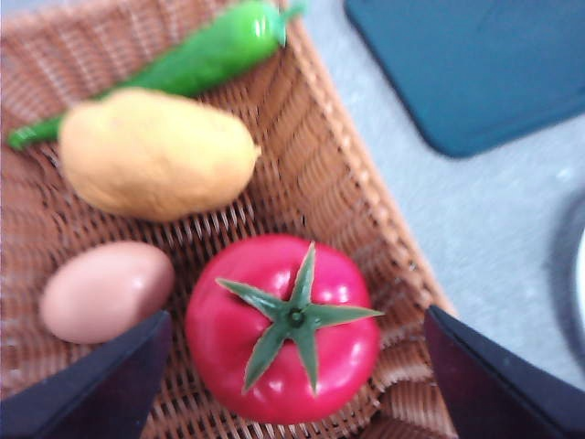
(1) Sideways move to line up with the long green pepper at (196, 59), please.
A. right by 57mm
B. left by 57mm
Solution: B. left by 57mm
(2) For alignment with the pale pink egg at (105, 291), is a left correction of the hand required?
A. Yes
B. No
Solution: A. Yes
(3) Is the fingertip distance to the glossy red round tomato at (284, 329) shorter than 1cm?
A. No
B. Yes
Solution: A. No
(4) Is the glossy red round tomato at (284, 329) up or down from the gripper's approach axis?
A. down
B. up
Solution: A. down
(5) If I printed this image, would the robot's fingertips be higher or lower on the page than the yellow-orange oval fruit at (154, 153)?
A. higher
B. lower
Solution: B. lower
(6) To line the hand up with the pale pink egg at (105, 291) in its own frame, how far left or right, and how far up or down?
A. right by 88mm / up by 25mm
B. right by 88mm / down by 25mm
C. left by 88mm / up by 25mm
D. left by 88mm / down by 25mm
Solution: D. left by 88mm / down by 25mm
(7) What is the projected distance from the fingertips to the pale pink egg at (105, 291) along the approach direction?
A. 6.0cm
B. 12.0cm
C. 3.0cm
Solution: A. 6.0cm
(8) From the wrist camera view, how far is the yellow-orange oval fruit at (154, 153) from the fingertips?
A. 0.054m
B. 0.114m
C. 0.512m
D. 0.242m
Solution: B. 0.114m
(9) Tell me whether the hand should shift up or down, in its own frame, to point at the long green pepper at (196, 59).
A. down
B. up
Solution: B. up
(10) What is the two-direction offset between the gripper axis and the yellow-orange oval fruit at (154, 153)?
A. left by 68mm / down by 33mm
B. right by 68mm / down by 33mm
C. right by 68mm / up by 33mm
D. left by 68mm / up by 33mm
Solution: D. left by 68mm / up by 33mm
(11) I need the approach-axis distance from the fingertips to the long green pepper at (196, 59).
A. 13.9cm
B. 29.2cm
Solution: A. 13.9cm
